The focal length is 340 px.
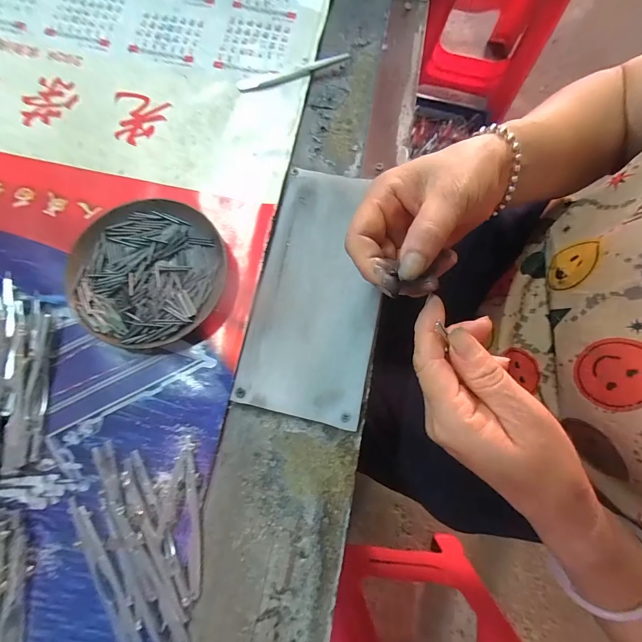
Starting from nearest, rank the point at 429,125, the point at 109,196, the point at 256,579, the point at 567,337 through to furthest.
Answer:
1. the point at 256,579
2. the point at 567,337
3. the point at 109,196
4. the point at 429,125

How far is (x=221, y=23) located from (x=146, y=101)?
0.364 feet

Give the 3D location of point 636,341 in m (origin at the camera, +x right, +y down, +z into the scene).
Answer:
(0.201, 0.013, 0.214)

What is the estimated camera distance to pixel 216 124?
0.984ft

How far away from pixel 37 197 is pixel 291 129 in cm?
22.2

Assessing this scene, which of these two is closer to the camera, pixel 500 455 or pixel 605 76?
pixel 500 455

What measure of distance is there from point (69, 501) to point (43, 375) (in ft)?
0.296

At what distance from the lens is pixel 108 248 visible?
26.5 centimetres

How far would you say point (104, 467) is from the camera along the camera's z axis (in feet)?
0.759

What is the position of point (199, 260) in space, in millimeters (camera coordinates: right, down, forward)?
(-95, -47, 264)

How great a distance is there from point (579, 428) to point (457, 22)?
142.9 centimetres

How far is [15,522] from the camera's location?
22.7 centimetres

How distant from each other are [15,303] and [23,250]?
1.85 inches

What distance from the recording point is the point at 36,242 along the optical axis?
27.3 centimetres

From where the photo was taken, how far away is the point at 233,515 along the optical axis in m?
0.235

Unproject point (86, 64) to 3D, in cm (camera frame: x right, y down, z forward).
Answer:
(-21.8, -23.8, 31.2)

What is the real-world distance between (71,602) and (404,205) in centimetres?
33.9

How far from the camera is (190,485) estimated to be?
0.762ft

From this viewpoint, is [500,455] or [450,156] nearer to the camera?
[500,455]

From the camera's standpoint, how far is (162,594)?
8.50 inches

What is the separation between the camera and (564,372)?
0.827ft

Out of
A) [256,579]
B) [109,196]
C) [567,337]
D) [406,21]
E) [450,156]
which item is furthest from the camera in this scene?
[406,21]
